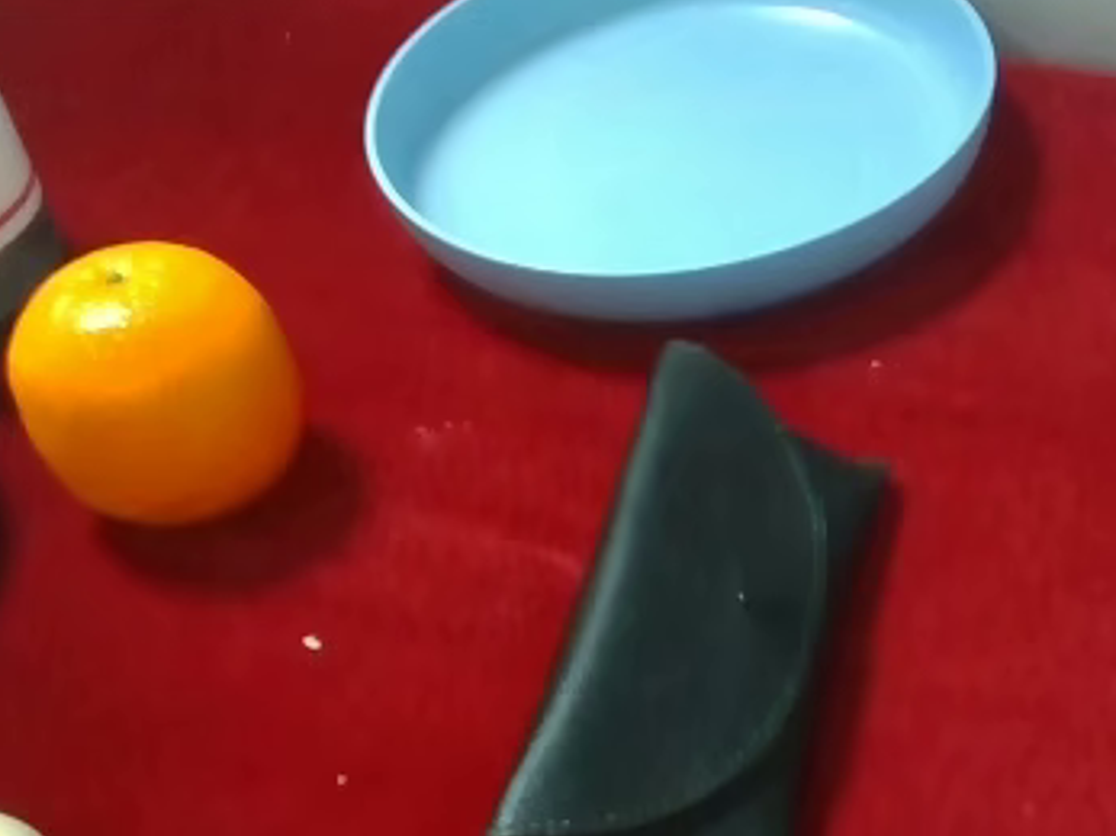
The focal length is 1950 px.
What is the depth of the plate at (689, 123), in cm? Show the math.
Actual size ~ 20.3 cm
Edge pixels: (367, 140), (990, 108)
Size in pixels = sqrt((990 - 367)**2 + (140 - 108)**2) = 624 px
Depth = focal length * actual size / size in pixels = 1950 * 20.3 / 624 = 63.4 cm
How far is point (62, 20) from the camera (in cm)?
77.3
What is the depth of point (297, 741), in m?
0.51
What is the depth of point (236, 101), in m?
0.72
